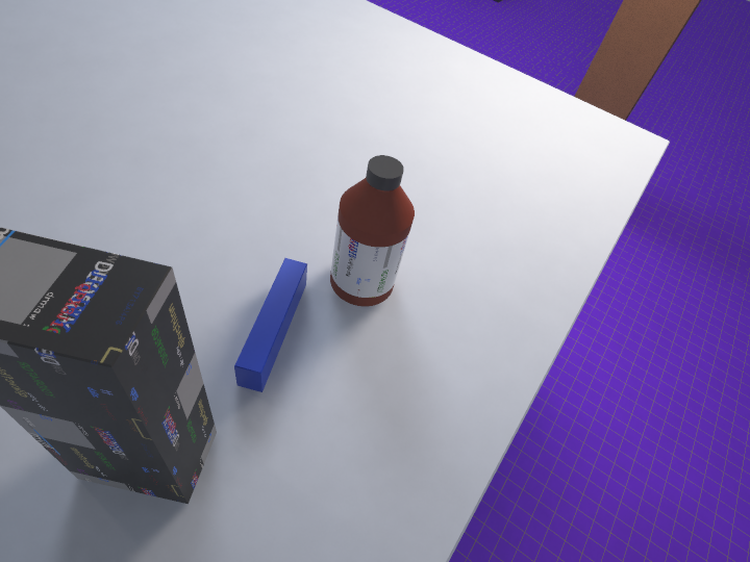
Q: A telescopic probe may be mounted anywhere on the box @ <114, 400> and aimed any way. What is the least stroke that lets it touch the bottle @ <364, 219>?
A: 17.4 centimetres
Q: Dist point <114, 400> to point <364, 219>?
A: 24.3 centimetres
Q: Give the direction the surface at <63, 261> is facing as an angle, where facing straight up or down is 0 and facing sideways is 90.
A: 0°
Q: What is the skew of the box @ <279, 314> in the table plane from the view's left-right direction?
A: 78°
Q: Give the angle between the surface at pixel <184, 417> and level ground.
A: 90°
